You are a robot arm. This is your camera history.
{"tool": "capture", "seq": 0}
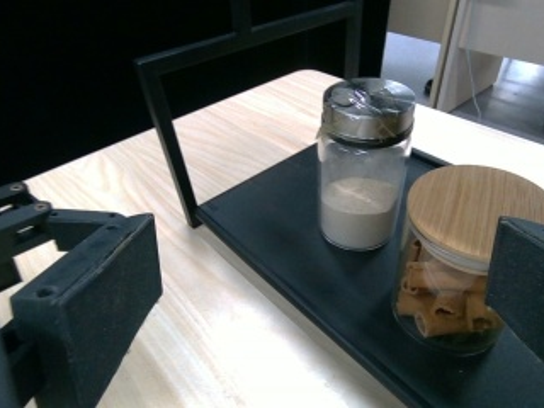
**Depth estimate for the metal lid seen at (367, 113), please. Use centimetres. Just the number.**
21.9

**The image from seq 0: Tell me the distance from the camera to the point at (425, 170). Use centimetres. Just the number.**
36.9

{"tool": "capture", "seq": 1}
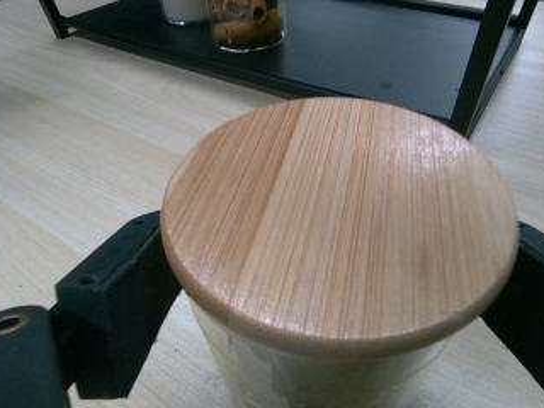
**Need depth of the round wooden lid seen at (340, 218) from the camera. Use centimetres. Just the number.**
7.3

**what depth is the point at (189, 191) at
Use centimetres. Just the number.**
8.0

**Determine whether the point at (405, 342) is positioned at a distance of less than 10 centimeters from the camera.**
yes

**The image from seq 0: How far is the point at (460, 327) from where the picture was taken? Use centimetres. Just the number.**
19.9

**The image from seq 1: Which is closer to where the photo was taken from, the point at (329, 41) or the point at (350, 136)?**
point at (350, 136)

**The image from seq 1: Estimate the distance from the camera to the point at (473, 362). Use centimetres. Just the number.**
14.4

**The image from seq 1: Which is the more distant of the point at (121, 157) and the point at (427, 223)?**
point at (121, 157)

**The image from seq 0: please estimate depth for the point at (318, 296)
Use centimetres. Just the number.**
25.8

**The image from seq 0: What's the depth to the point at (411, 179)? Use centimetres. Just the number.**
35.7

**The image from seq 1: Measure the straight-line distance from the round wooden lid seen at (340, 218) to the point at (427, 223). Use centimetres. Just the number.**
1.7

